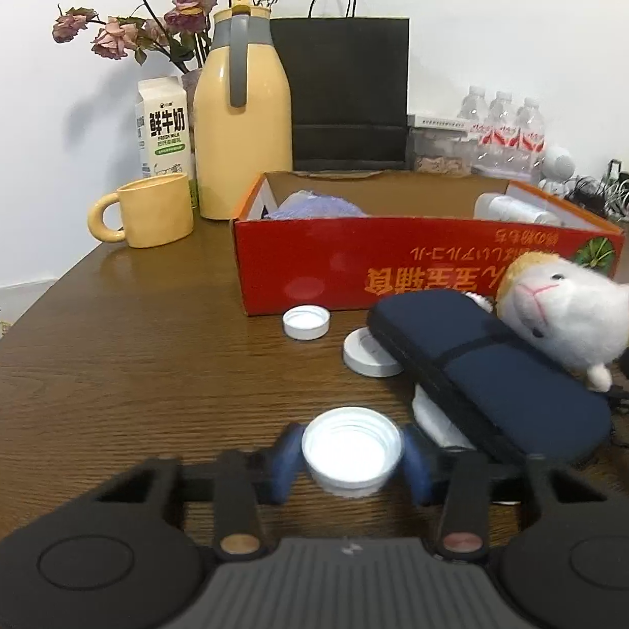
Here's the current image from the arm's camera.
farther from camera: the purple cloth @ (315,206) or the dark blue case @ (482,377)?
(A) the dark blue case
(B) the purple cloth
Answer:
B
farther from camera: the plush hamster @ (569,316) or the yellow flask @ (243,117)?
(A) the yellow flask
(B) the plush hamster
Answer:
A
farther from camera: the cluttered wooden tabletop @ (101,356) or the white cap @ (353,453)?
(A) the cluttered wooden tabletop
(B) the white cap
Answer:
A
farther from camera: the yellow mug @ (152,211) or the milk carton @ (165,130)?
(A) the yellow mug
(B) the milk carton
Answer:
B
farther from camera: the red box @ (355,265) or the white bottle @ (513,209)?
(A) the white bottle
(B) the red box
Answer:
A
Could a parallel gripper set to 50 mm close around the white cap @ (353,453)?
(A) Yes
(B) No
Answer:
A
